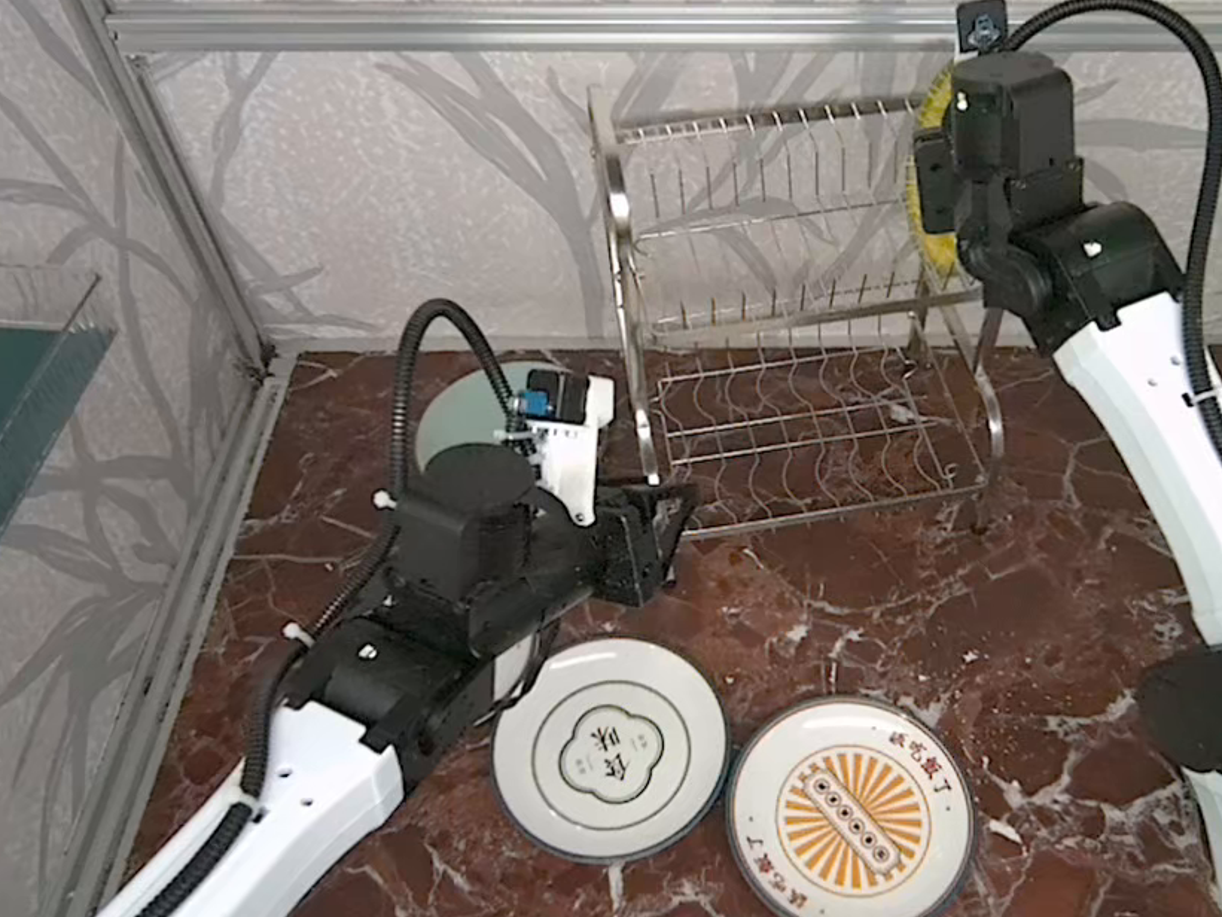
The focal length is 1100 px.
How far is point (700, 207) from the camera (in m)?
1.16
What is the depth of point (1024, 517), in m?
1.10
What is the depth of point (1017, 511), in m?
1.10
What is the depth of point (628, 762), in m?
0.92
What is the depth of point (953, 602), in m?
1.03
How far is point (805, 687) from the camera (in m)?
0.97
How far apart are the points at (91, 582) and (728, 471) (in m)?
0.58
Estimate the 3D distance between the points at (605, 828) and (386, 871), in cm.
17.5
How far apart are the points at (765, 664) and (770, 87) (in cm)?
54.1
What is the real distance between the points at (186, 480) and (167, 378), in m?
0.11
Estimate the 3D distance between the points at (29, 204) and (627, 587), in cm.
62.9
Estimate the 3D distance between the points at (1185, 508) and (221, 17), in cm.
88.9
